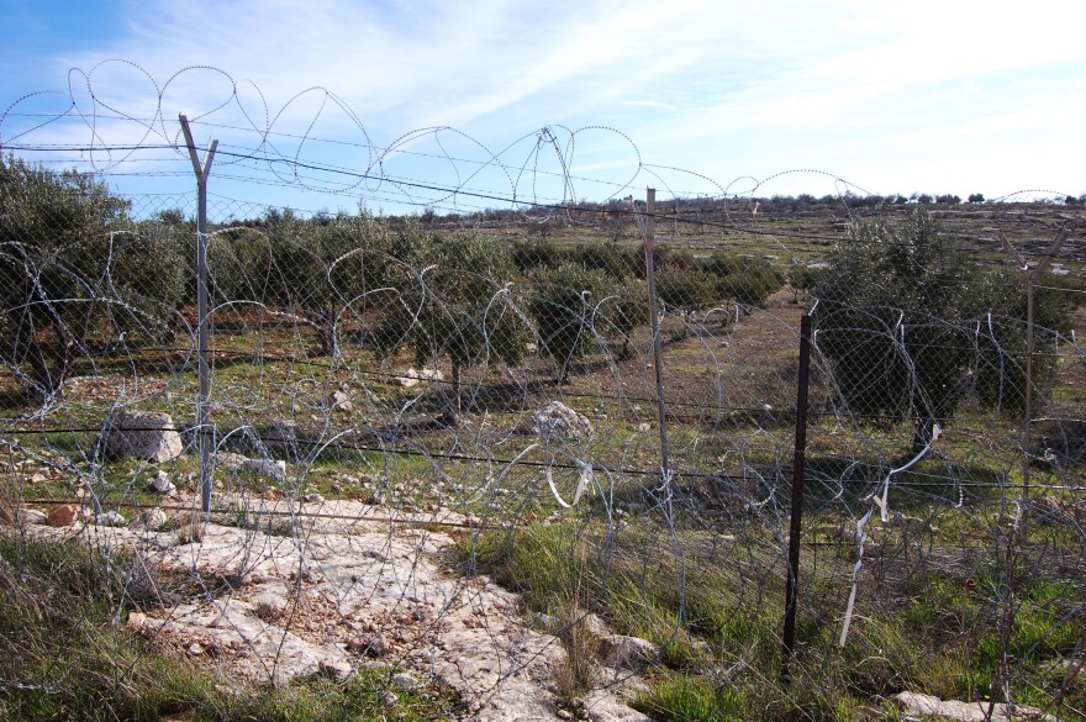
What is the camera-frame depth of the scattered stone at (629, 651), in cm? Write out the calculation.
Edge pixels: (598, 646), (660, 655)
Physical span parallel to the image plane ≈ 28.4 cm
Apparent span = √((660 − 598)² + (655 − 646)²) = 63 px
Focal length ≈ 800 px
Depth = focal length × physical span ÷ apparent span = 800 × 28.4 ÷ 63 = 360.6 cm
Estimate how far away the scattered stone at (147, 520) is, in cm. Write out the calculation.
Edge pixels: (137, 529), (163, 509)
Physical span parallel to the image plane ≈ 20.1 cm
Apparent span = √((163 − 137)² + (529 − 509)²) = 33 px
Depth = focal length × physical span ÷ apparent span = 800 × 20.1 ÷ 33 = 487.3 cm
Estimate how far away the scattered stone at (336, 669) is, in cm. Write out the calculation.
Edge pixels: (318, 664), (354, 669)
Physical span parallel to the image plane ≈ 15.6 cm
Apparent span = √((354 − 318)² + (669 − 664)²) = 36 px
Depth = focal length × physical span ÷ apparent span = 800 × 15.6 ÷ 36 = 346.7 cm
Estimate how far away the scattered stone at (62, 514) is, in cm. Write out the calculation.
Edge pixels: (46, 516), (78, 513)
Physical span parallel to the image plane ≈ 21.0 cm
Apparent span = √((78 − 46)² + (516 − 513)²) = 32 px
Depth = focal length × physical span ÷ apparent span = 800 × 21.0 ÷ 32 = 525.0 cm
